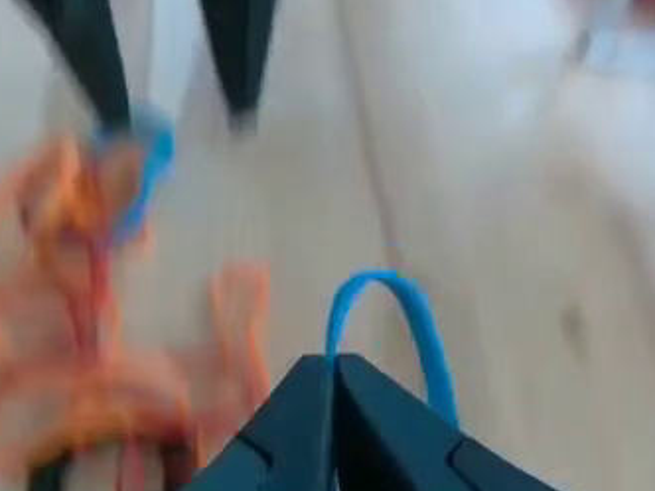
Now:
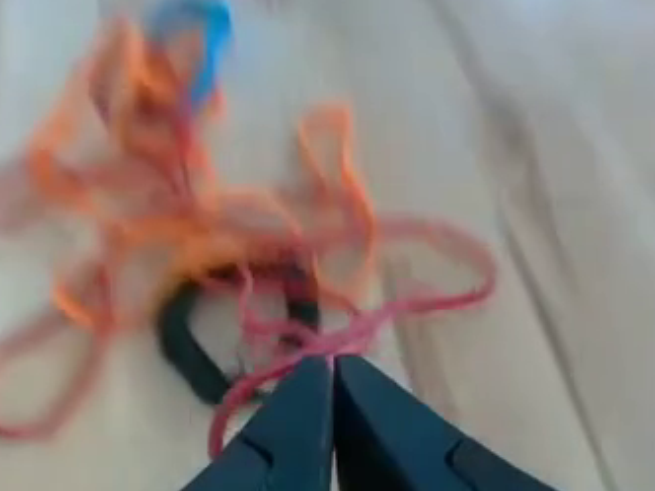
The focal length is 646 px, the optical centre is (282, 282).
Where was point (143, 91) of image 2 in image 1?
[68, 212]
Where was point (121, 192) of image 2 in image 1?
[23, 321]
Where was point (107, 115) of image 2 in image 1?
[29, 226]
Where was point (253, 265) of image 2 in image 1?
[138, 434]
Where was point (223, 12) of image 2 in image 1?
[167, 135]
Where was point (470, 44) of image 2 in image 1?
[393, 225]
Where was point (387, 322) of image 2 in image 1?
out of view
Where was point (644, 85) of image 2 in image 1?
[540, 300]
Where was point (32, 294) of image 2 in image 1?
out of view
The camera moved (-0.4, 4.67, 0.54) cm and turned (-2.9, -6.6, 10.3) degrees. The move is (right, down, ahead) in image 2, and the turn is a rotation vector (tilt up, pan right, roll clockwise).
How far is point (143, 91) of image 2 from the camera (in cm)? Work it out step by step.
Match in image 1: (68, 212)
Lens distortion: small
With the camera's turn undone = (68, 212) rotated by (2.9, 6.6, -10.3) degrees = (135, 214)
Parallax in y = 214 - 91 = 123 px
Pixels from centre = 214 - 282 = -68 px
Depth = (focal length · move down - pixels from centre · move ahead) / parallax = (646 · 4.67 - (-68) · 0.54) / 123 = (3016.82 - (-36.72)) / 123 = 3053.54 / 123 = 24.8 cm
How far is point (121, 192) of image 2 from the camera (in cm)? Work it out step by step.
Match in image 1: (23, 321)
Lens distortion: small
With the camera's turn undone = (23, 321) rotated by (2.9, 6.6, -10.3) degrees = (114, 325)
Parallax in y = 325 - 192 = 133 px
Pixels from centre = 325 - 282 = 43 px
Depth = (focal length · move down - pixels from centre · move ahead) / parallax = (646 · 4.67 - 43 · 0.54) / 133 = (3016.82 - 23.22) / 133 = 2993.6 / 133 = 22.5 cm
